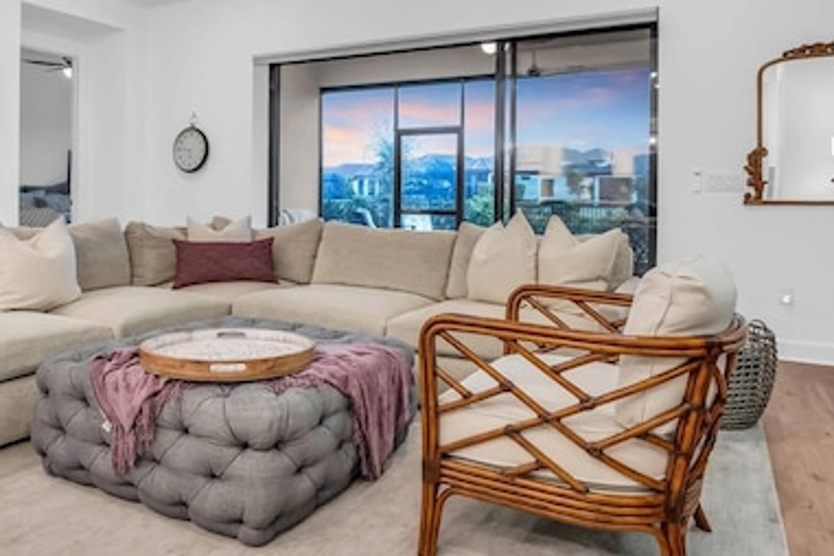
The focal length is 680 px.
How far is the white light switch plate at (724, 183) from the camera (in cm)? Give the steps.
Edge pixels: (698, 182), (745, 182)
Physical size ≈ 30.0 cm
Size in pixels = 745 - 698 = 47 px
Distance from the camera = focal length * physical size / size in pixels = 680 * 30.0 / 47 = 434.0 cm
